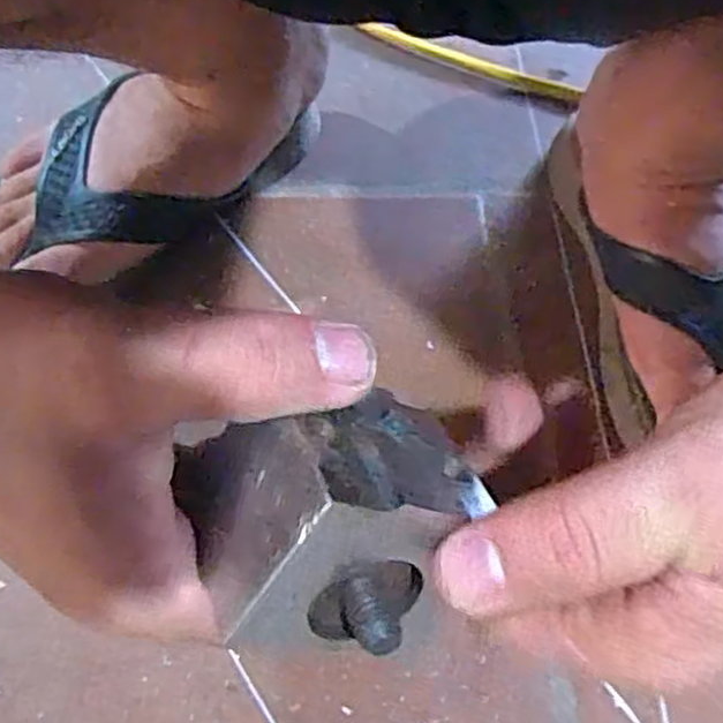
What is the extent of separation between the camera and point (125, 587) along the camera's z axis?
0.190 m

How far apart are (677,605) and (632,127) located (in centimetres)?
30.8

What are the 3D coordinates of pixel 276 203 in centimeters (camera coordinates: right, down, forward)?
(-5.5, -9.9, 52.2)

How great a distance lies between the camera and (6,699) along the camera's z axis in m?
0.342

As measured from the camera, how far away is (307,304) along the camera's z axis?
47.8 centimetres

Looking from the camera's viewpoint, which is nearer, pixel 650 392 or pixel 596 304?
pixel 650 392

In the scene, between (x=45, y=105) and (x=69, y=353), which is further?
(x=45, y=105)

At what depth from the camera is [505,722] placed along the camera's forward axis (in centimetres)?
34.6

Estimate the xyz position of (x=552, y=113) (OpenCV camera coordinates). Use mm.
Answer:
(124, -162, 563)

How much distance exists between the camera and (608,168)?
0.452 metres

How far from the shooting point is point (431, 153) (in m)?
0.566

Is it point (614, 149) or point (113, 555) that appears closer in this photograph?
point (113, 555)

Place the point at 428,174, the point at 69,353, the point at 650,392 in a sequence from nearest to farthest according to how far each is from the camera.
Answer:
the point at 69,353 < the point at 650,392 < the point at 428,174

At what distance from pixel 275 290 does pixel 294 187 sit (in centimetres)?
8.7

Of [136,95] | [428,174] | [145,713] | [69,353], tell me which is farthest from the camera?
[428,174]

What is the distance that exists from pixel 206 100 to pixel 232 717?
0.306 meters

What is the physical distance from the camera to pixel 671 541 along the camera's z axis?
172 mm

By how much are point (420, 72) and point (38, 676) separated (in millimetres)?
471

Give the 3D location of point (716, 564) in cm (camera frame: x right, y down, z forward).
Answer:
(7.1, 4.1, 17.0)

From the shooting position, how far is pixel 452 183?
21.41 inches

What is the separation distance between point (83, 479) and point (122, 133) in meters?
0.323

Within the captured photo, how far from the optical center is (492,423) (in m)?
0.259

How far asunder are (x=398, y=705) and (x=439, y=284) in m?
0.246
